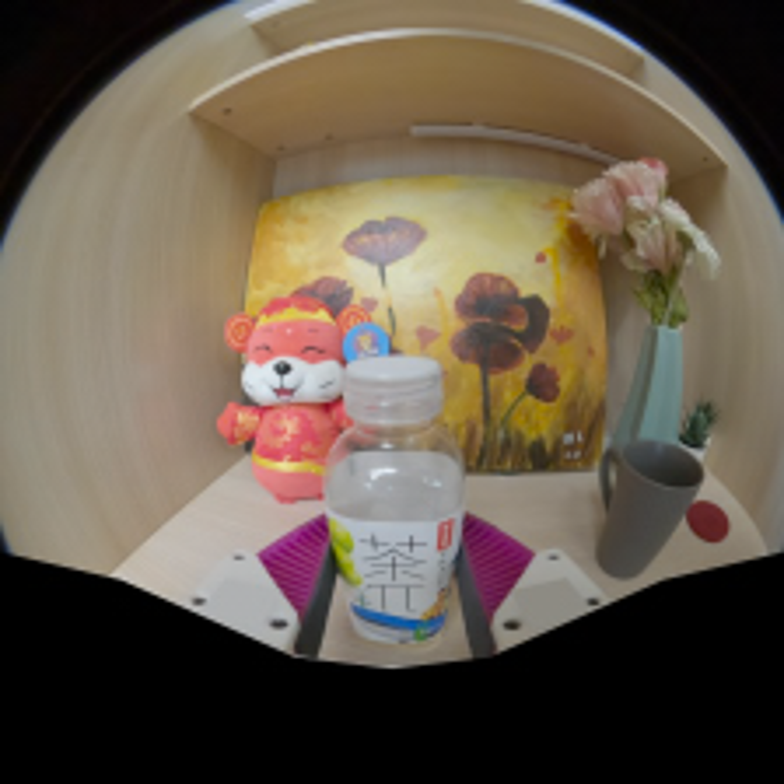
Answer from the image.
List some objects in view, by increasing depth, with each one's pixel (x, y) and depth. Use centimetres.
- pink artificial flower: [596, 204]; 22.3 cm
- red plush toy: [292, 369]; 27.6 cm
- flower painting: [495, 281]; 33.9 cm

